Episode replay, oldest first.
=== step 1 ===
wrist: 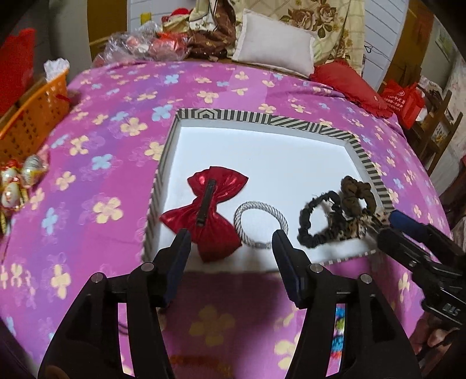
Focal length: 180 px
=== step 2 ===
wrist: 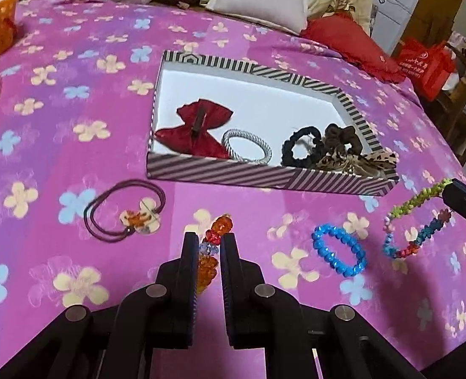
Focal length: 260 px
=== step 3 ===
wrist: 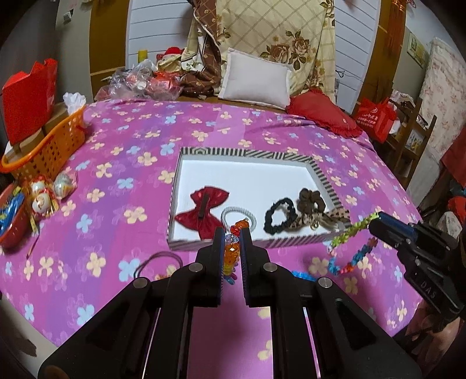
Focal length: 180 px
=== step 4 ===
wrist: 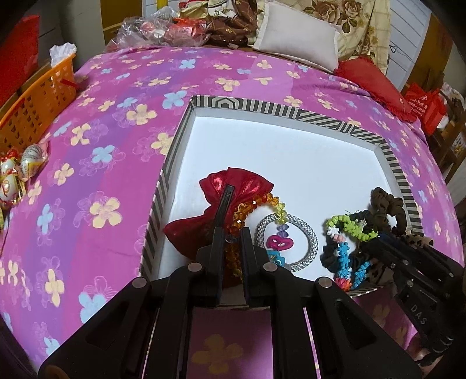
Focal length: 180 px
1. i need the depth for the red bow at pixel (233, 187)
roughly 15.9 cm
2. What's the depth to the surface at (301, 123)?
roughly 23.3 cm
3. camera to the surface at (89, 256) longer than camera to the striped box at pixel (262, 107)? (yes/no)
no
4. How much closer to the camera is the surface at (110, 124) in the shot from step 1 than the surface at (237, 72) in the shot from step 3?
59.9 cm
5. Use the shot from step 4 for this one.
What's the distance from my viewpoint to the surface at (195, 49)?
roughly 44.6 cm
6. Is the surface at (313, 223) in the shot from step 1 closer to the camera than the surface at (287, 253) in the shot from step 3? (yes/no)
yes
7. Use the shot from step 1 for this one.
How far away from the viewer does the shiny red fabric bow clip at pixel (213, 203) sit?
roughly 18.5 cm
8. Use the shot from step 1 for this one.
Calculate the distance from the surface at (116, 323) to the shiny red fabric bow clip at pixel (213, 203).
roughly 14.5 cm
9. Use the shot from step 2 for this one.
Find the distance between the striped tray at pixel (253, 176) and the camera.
roughly 26.1 cm
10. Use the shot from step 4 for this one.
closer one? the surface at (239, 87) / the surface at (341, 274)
the surface at (341, 274)
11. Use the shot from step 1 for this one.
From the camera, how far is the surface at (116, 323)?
roughly 5.2 cm
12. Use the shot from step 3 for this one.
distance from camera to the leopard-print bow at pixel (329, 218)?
roughly 29.9 cm
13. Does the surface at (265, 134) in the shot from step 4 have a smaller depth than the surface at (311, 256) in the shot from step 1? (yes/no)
no
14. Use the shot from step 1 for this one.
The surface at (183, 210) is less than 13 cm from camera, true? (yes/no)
no
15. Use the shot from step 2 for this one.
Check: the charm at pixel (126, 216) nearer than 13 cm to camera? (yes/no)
no
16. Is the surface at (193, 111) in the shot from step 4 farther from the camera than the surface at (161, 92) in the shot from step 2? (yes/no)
no
